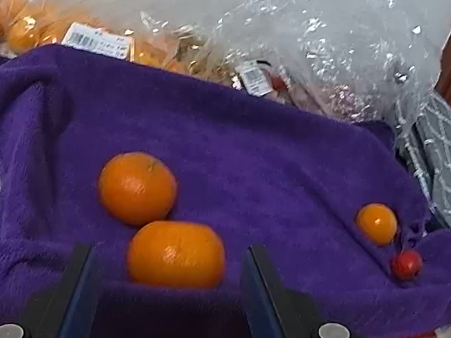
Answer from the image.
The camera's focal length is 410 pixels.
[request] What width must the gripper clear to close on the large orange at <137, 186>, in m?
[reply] 0.041
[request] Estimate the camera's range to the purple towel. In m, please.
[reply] 0.319
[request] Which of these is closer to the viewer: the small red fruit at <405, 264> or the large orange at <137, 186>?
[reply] large orange
